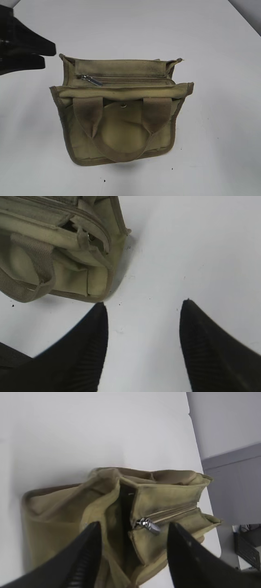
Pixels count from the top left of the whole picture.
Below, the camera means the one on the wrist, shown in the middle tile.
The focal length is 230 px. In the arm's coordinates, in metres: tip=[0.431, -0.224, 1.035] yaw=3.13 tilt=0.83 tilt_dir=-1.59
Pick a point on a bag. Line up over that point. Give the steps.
Bag: at (53, 220)
Spot straight below the gripper: (140, 353)
Offset right in the image ≈ -0.094 m
Offset up in the image ≈ 0.125 m
Image right, in the arm's axes = (cos(yaw), sin(yaw)) = (cos(3.13), sin(3.13)) = (-1.000, 0.012)
Image up, in the arm's axes = (-sin(yaw), cos(yaw)) = (-0.012, -1.000)
Move = offset right * image right + offset up * image up = -0.094 * (-1.000, 0.012) + 0.125 * (-0.012, -1.000) = (0.092, -0.126) m
New position = tip + move = (0.431, -0.224) + (0.092, -0.126) = (0.523, -0.350) m
Length of the move = sqrt(0.092^2 + (-0.126)^2) = 0.156 m
Lined up already (within 0.02 m)? 0.156 >= 0.02, so no
